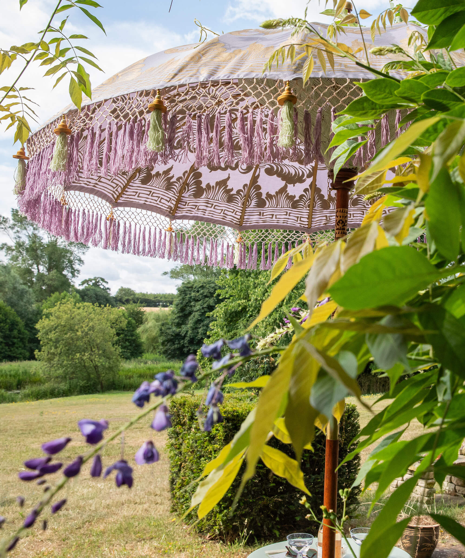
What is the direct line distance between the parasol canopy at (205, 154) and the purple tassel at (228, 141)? About 0.10 meters.
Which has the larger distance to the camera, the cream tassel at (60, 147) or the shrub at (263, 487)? The shrub.
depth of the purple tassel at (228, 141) About 2.17 meters.
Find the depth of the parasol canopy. About 2.17 meters.
